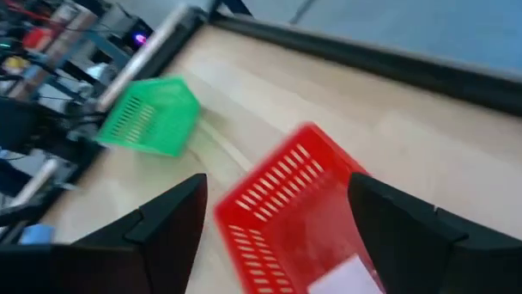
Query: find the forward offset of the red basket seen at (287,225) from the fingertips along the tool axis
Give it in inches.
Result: 4 in.
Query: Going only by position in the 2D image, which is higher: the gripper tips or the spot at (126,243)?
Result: The gripper tips.
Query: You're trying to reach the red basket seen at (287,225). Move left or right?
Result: Right.
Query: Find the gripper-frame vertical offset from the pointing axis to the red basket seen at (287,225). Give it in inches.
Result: Down by 4 in.
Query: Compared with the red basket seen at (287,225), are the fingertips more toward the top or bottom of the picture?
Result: Top.
